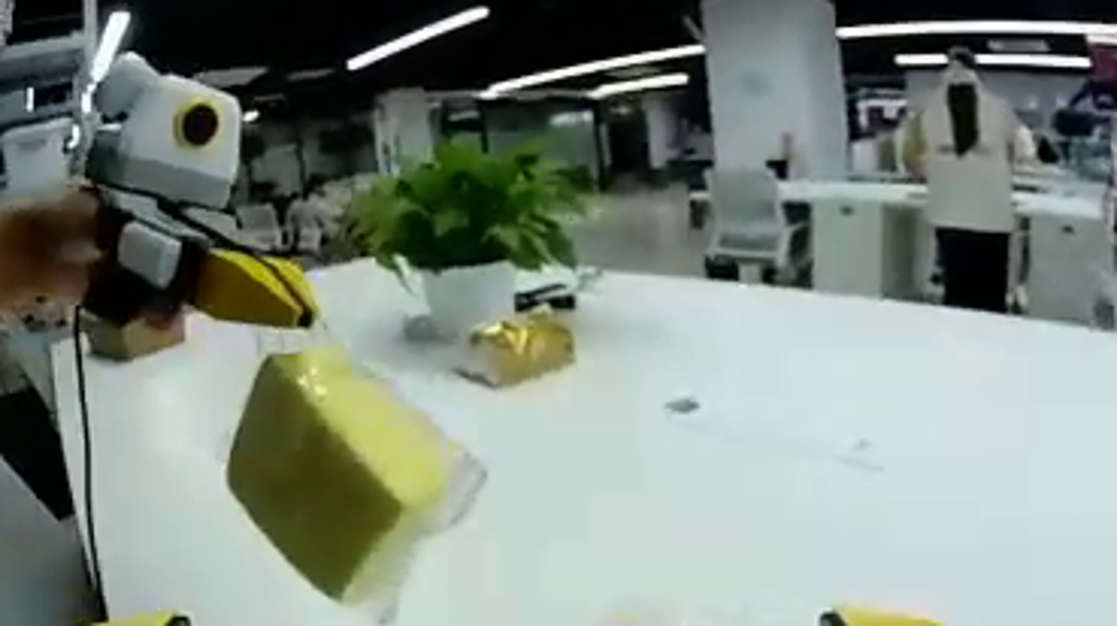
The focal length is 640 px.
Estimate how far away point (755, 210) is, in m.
3.237
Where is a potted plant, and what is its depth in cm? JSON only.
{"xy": [467, 243], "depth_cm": 94.5}
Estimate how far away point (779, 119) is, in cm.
481.8
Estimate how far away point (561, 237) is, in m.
1.011
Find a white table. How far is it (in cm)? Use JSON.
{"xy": [982, 506], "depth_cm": 39.6}
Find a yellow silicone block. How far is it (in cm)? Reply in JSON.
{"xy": [334, 467], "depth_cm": 22.2}
